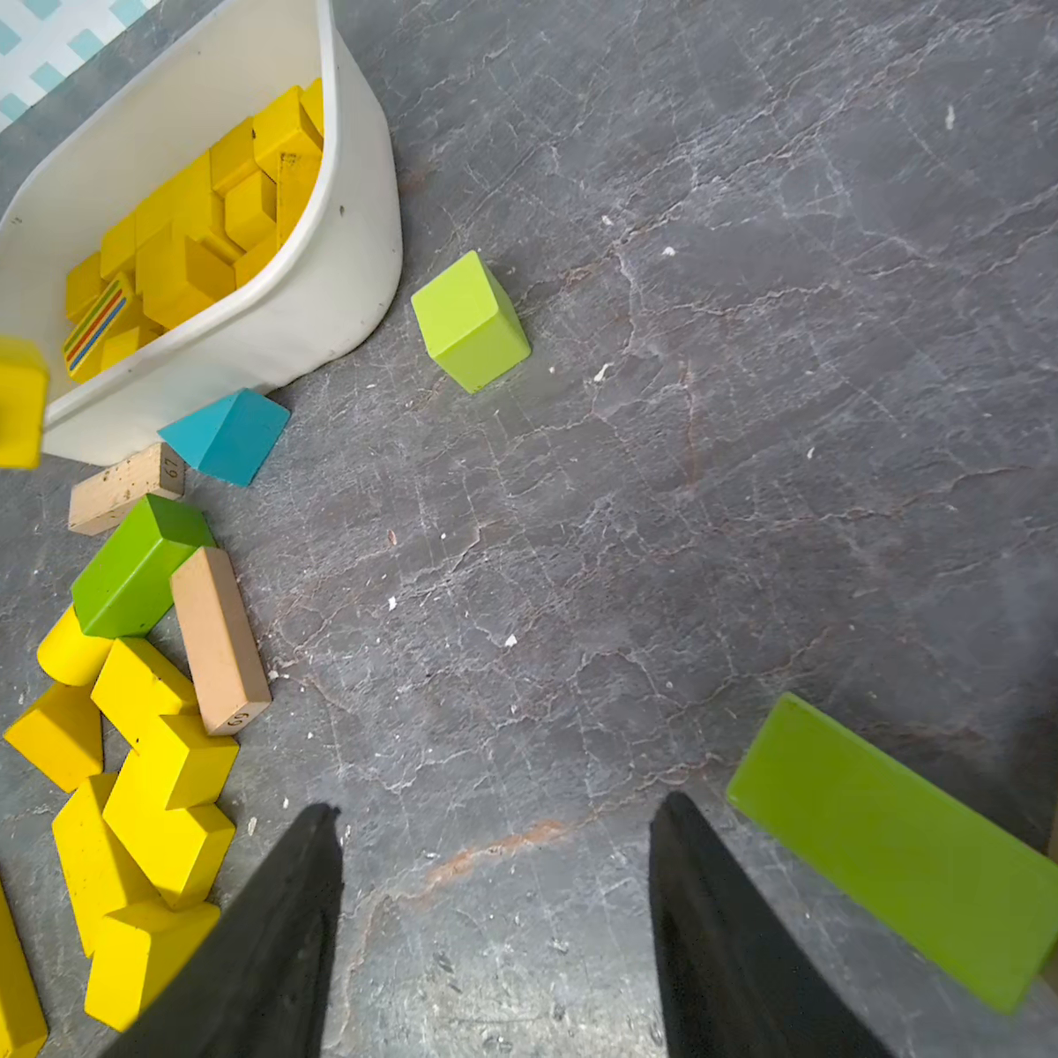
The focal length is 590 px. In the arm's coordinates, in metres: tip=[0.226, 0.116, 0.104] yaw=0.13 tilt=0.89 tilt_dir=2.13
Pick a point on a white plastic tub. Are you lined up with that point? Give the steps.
White plastic tub: at (264, 46)
Going straight down, the gripper lands at: (639, 794)
Offset right in the image ~ -0.149 m
Offset up in the image ~ 0.313 m
Image right, in the arm's axes = (cos(yaw), sin(yaw)) = (cos(0.13), sin(0.13)) = (0.992, 0.130)
Image up, in the arm's axes = (-sin(yaw), cos(yaw)) = (-0.130, 0.992)
Move = offset right * image right + offset up * image up = -0.149 * (0.992, 0.130) + 0.313 * (-0.130, 0.992) = (-0.188, 0.291) m
Goal = tip + move = (0.226, 0.116) + (-0.188, 0.291) = (0.038, 0.407) m
Distance to move = sqrt((-0.188)**2 + 0.291**2) = 0.346 m
Lined up (within 0.02 m)? 0.346 >= 0.02, so no
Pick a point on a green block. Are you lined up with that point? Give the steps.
Green block: at (980, 901)
Going straight down, the gripper lands at: (639, 794)
Offset right in the image ~ 0.074 m
Offset up in the image ~ -0.013 m
Image right, in the arm's axes = (cos(yaw), sin(yaw)) = (cos(0.13), sin(0.13)) = (0.992, 0.130)
Image up, in the arm's axes = (-sin(yaw), cos(yaw)) = (-0.130, 0.992)
Move = offset right * image right + offset up * image up = 0.074 * (0.992, 0.130) + (-0.013) * (-0.130, 0.992) = (0.075, -0.003) m
Goal = tip + move = (0.226, 0.116) + (0.075, -0.003) = (0.301, 0.113) m
Distance to move = sqrt(0.075**2 + (-0.003)**2) = 0.075 m
Lined up (within 0.02 m)? 0.075 >= 0.02, so no
